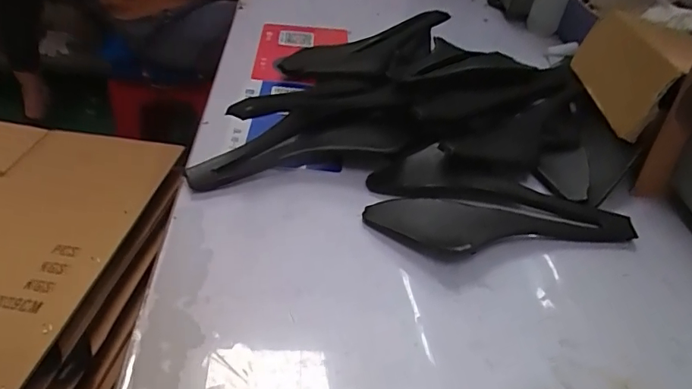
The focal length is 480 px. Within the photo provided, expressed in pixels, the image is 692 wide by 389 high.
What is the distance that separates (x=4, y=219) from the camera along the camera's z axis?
1.15 meters

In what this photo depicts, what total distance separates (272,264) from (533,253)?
219 millimetres

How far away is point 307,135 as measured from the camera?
0.47 meters

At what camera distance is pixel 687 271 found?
0.40 meters

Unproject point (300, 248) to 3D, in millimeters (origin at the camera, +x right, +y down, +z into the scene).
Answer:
(-37, 44, 394)

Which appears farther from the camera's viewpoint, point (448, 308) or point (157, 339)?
point (448, 308)

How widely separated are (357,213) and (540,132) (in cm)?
22.1

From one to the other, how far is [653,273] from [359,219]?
25.0cm

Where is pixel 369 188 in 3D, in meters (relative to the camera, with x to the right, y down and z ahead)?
(0.023, -0.006, 0.454)

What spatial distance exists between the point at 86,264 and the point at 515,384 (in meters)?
0.66

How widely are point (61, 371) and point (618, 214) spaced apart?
736 millimetres

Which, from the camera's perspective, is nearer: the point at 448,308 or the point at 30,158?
the point at 448,308

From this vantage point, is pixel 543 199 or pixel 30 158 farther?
pixel 30 158

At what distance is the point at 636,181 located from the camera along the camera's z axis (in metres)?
0.47

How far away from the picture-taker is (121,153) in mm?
1003

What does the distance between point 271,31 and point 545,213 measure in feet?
1.50

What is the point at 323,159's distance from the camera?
1.506ft

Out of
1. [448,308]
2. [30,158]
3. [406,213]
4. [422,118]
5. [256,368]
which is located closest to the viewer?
[256,368]

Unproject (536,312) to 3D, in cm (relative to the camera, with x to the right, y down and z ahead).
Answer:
(14.6, 9.0, 36.8)

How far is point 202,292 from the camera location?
35.7 centimetres

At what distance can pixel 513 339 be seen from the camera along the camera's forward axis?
1.147 ft

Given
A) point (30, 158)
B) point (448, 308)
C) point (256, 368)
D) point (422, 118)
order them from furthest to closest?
point (30, 158), point (422, 118), point (448, 308), point (256, 368)

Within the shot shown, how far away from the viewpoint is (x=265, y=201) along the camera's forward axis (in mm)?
426
